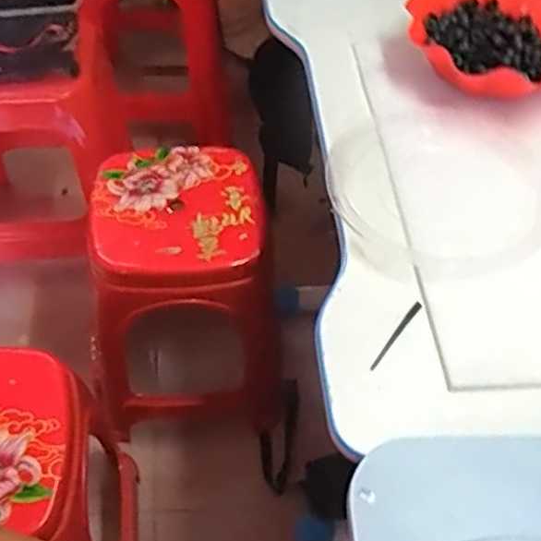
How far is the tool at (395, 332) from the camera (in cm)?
63.4
